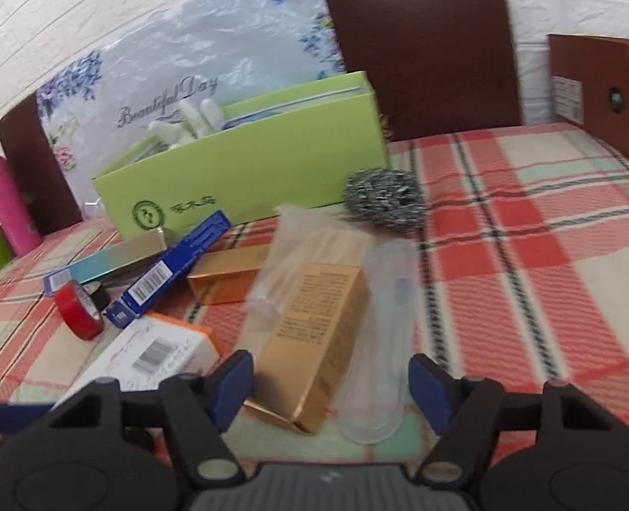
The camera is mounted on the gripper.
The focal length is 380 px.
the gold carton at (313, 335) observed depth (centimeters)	16.0
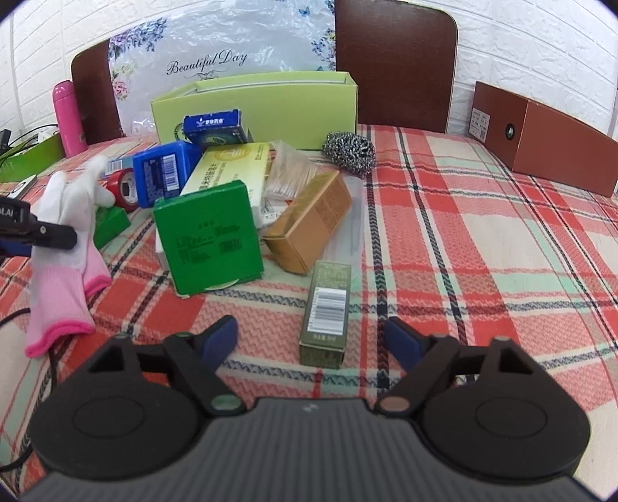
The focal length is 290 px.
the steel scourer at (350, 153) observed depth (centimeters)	29.7
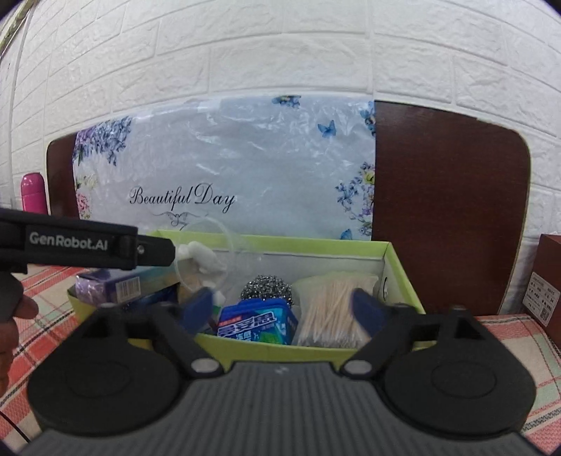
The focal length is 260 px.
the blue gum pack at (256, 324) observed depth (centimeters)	16.6
